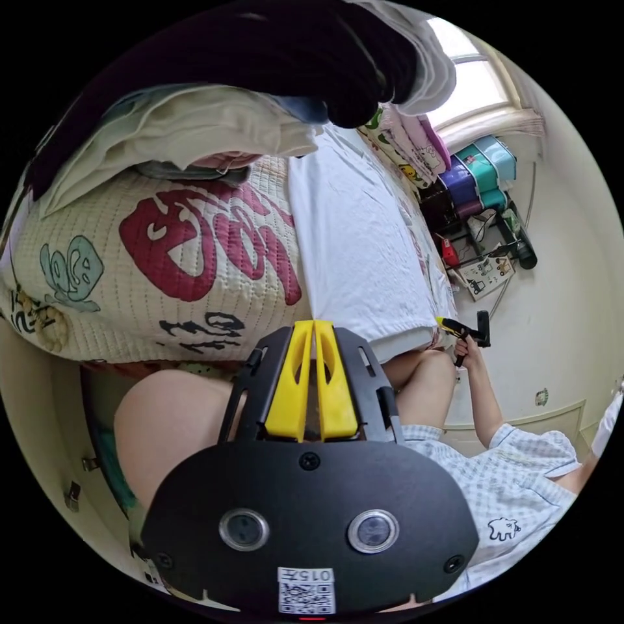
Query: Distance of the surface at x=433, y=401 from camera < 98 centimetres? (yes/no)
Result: yes
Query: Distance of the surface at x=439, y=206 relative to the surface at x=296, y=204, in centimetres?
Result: Around 232.7 centimetres, point to point.
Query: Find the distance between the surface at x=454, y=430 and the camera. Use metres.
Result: Depth: 1.857 metres.
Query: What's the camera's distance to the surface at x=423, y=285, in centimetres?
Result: 58.3 centimetres or so.
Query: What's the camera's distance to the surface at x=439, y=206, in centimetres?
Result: That's 161.7 centimetres.
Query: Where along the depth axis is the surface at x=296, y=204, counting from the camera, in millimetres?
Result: The surface at x=296, y=204 sits about 268 millimetres away.
